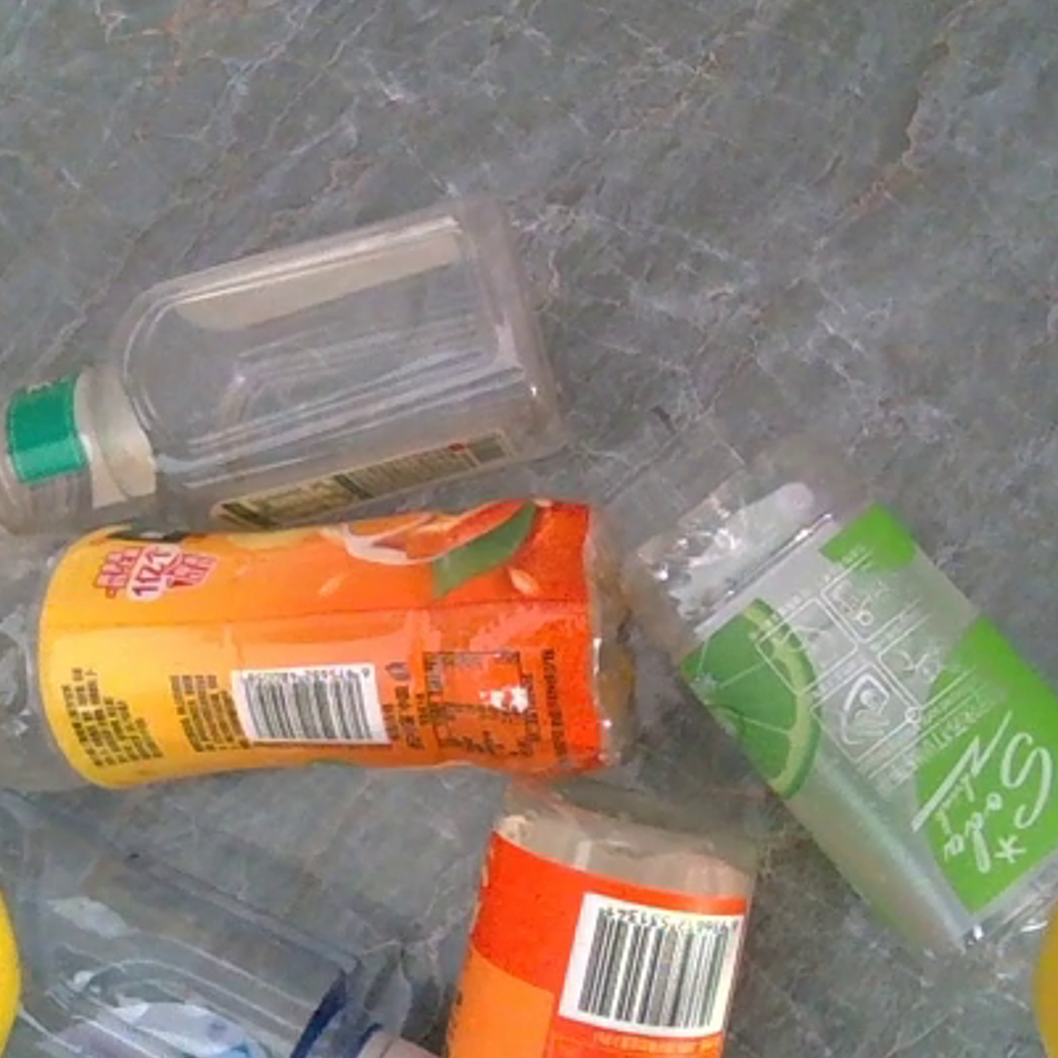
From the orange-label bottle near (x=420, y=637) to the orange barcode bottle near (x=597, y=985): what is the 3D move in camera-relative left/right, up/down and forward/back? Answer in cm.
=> 3.5 cm to the right, then 6.5 cm down, then 1.8 cm back
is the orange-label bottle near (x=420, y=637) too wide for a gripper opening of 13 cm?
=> no
